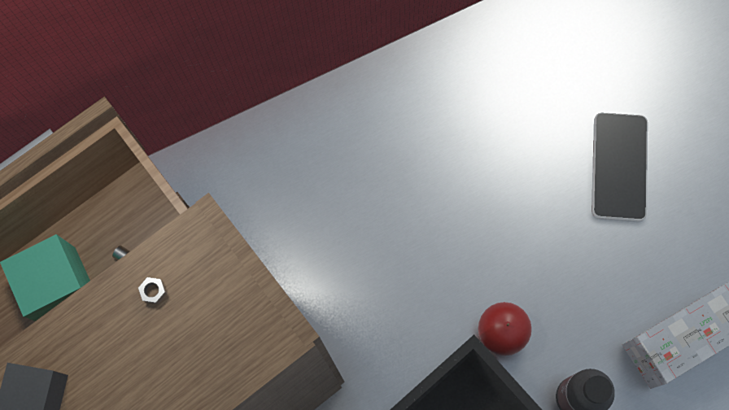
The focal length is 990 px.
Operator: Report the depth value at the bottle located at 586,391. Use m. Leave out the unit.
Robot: 1.10
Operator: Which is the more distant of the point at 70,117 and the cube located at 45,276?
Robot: point at 70,117
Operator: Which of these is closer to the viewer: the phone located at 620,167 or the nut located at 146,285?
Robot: nut
